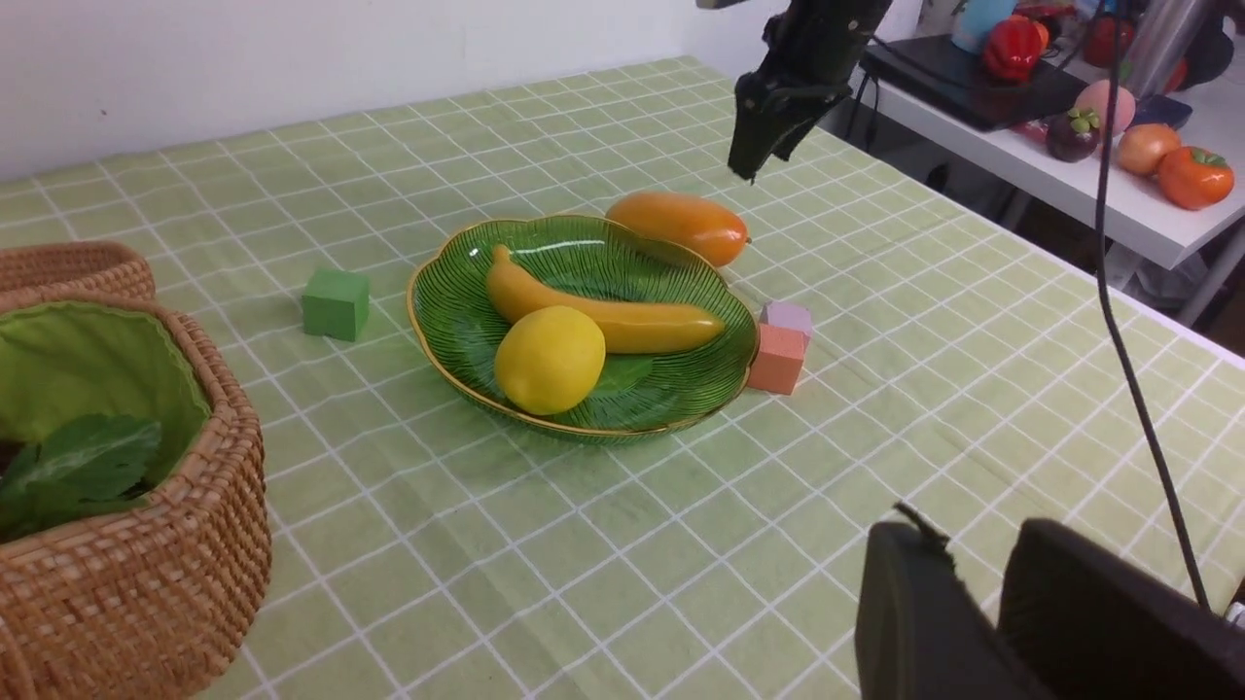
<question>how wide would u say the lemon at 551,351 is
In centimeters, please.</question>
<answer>6.6 centimetres.</answer>
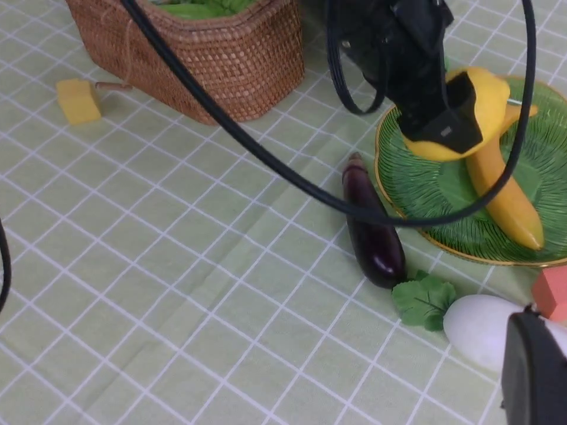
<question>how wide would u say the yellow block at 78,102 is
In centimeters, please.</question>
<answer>4.0 centimetres.</answer>
